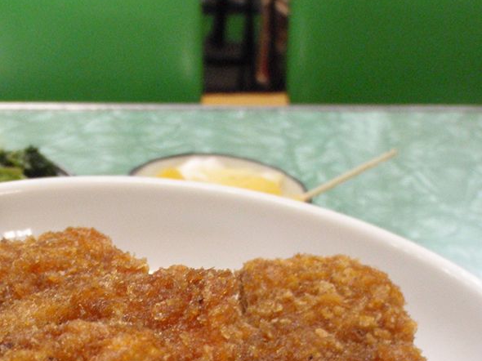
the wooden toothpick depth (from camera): 0.42 meters.
